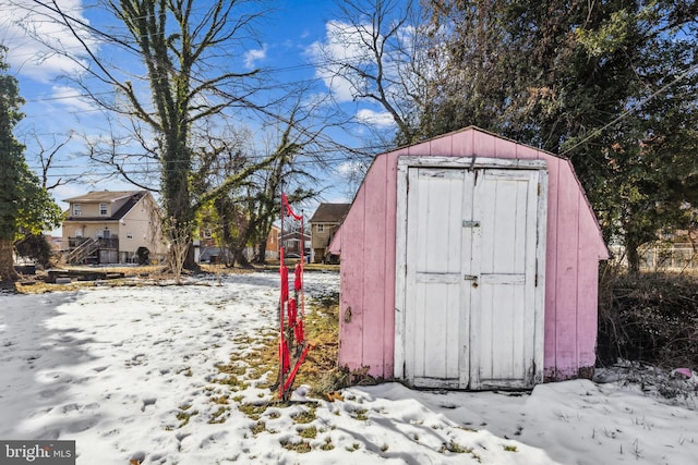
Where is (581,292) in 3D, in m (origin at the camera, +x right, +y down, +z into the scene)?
(2.74, 0.71, 3.87)

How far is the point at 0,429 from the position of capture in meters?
2.70

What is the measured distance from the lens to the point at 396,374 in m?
3.73

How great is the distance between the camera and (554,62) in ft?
20.1

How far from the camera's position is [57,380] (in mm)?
3641

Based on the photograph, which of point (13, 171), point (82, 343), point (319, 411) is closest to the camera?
point (319, 411)

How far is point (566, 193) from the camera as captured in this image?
12.7ft

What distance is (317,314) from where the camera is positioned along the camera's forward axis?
768cm

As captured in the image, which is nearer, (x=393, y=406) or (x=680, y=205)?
(x=393, y=406)

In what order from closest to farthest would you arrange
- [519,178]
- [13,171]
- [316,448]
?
[316,448]
[519,178]
[13,171]

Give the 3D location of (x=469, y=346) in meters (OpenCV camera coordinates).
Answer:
(1.36, 1.29, 3.70)

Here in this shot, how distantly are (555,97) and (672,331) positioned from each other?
4.23 m

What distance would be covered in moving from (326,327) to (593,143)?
19.6 ft

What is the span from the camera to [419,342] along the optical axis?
12.2ft

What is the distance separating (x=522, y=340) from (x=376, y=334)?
1.65 meters

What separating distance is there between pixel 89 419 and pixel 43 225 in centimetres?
1207

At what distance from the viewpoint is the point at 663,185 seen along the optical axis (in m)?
5.88

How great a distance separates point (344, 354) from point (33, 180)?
44.7 feet

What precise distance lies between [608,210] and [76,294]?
42.2 feet

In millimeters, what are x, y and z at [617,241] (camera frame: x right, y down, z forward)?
(5425, 176, 6617)

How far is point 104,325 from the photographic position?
6.00 m

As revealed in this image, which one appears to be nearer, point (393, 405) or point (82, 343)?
point (393, 405)

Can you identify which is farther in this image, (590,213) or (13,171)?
(13,171)
